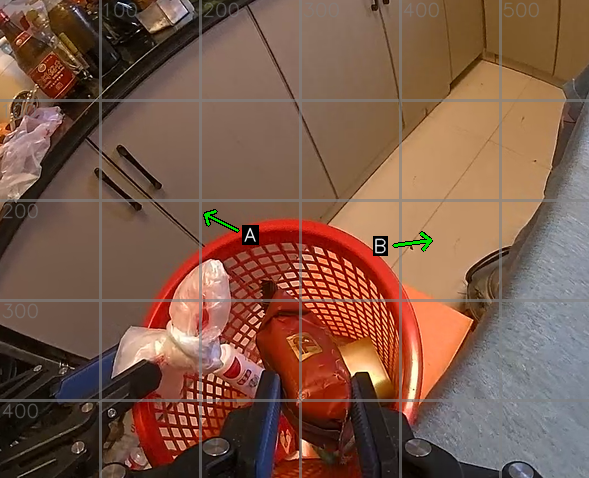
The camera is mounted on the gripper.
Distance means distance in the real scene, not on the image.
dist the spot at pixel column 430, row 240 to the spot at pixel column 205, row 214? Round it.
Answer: Approx. 0.65 m.
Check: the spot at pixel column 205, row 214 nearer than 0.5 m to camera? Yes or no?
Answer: No.
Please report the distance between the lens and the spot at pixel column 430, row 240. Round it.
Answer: Approx. 0.99 m.
